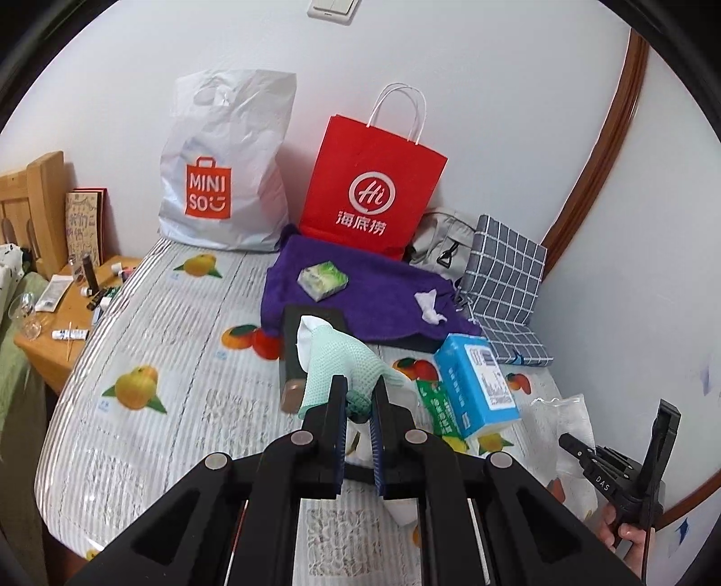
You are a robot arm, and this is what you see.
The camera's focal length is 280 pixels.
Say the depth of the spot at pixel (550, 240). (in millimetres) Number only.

683

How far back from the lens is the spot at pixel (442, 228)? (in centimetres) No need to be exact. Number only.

55

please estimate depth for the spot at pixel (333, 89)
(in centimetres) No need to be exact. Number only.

42

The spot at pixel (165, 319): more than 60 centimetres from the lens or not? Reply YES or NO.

NO.

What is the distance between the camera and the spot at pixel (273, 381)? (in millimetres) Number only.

323

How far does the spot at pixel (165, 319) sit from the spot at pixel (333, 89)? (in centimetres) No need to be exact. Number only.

51

